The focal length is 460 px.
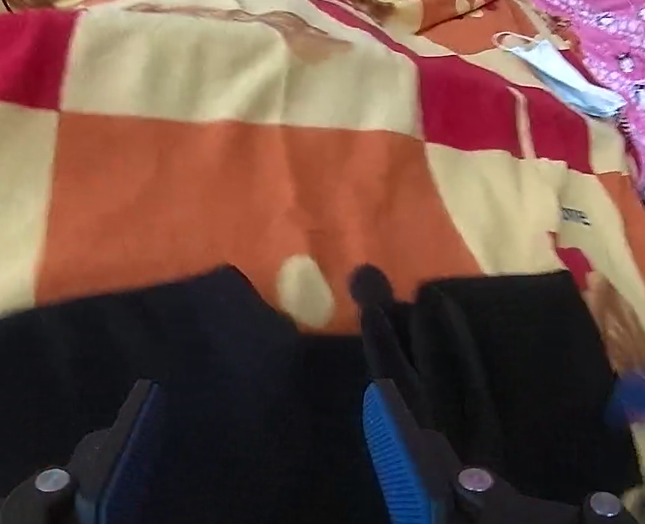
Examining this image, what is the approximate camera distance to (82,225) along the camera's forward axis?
0.197 m

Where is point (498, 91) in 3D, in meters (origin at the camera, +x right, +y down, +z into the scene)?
(0.154, -0.145, 0.361)

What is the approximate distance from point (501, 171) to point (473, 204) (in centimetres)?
5.4

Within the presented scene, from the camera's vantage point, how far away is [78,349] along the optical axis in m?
0.145

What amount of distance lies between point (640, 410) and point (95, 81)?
11.85 inches

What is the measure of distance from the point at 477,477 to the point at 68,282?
17.5 cm

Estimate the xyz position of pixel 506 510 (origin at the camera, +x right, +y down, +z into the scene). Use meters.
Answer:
(0.033, 0.043, 0.068)

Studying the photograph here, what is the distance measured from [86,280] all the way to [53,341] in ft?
0.149

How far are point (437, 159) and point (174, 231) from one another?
199 millimetres

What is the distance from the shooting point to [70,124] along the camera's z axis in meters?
0.215

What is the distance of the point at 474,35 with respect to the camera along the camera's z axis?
2.085ft

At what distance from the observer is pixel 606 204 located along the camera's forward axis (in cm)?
40.1

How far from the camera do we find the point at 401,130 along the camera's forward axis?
311 mm

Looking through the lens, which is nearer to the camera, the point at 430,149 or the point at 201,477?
the point at 201,477

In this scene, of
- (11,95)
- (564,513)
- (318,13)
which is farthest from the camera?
(318,13)

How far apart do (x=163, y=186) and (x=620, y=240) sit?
1.306ft

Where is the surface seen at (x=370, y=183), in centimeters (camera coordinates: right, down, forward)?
(3.0, -4.9, 28.5)

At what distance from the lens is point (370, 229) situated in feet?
0.864

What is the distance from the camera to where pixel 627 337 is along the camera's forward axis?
1.004 ft

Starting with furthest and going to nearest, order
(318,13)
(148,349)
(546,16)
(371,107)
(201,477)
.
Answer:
(546,16) > (318,13) > (371,107) > (148,349) > (201,477)

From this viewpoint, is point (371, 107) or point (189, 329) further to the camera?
point (371, 107)

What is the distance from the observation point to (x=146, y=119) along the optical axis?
0.780ft

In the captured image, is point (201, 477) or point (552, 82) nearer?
point (201, 477)
